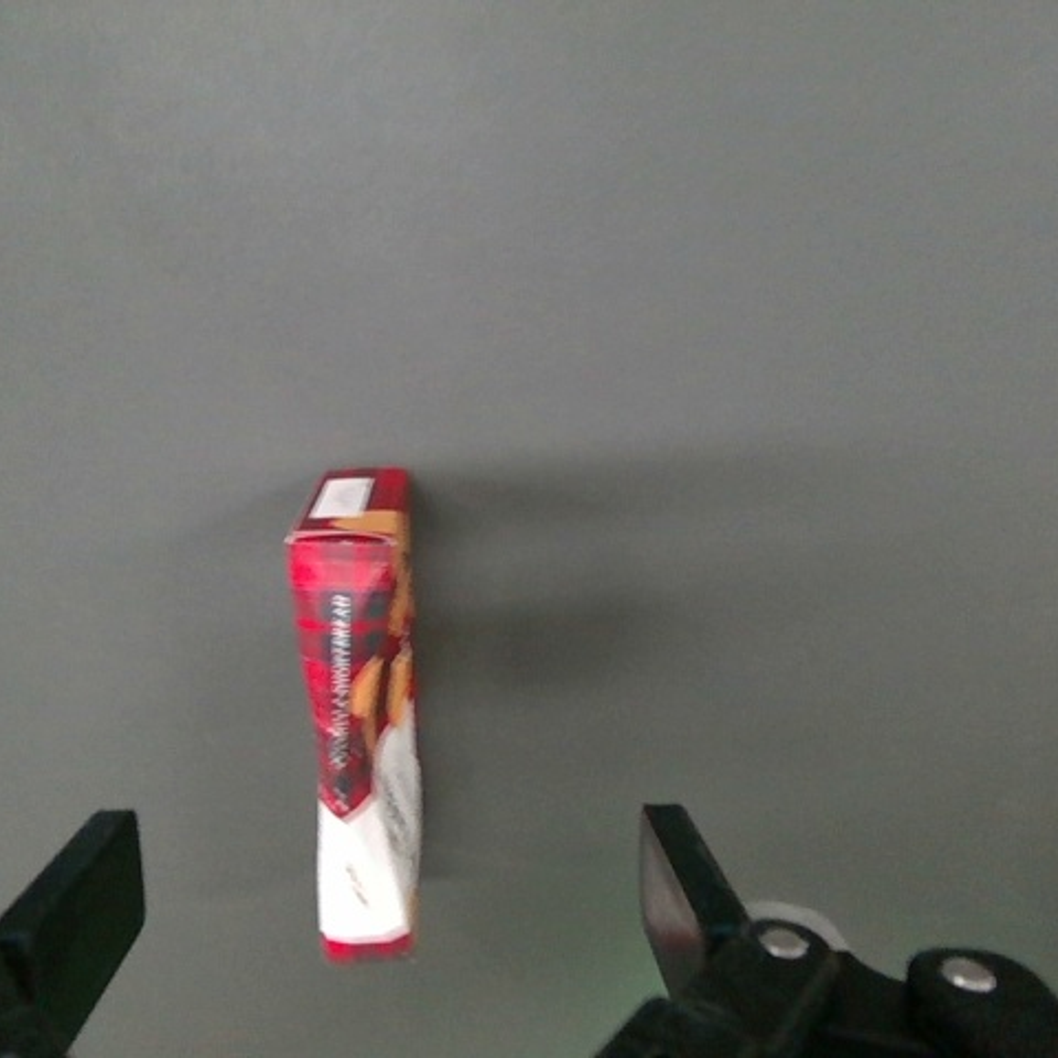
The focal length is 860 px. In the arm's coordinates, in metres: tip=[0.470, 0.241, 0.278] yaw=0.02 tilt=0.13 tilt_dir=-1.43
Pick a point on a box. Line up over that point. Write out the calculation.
Box: pixel (360, 706)
Spot straight below the gripper: (407, 517)
Offset right in the picture ~ -0.019 m
Offset up in the picture ~ -0.070 m
Picture right, in the arm's axes = (cos(yaw), sin(yaw)) = (cos(0.02), sin(0.02)) = (1.000, 0.020)
Picture up, in the arm's axes = (-sin(yaw), cos(yaw)) = (-0.020, 1.000)
Move = offset right * picture right + offset up * picture up = -0.019 * (1.000, 0.020) + (-0.070) * (-0.020, 1.000) = (-0.018, -0.070) m
Goal = tip + move = (0.470, 0.241) + (-0.018, -0.070) = (0.452, 0.171) m
Distance to move = sqrt((-0.018)**2 + (-0.070)**2) = 0.072 m
Already lined up (within 0.02 m)? 0.072 >= 0.02, so no
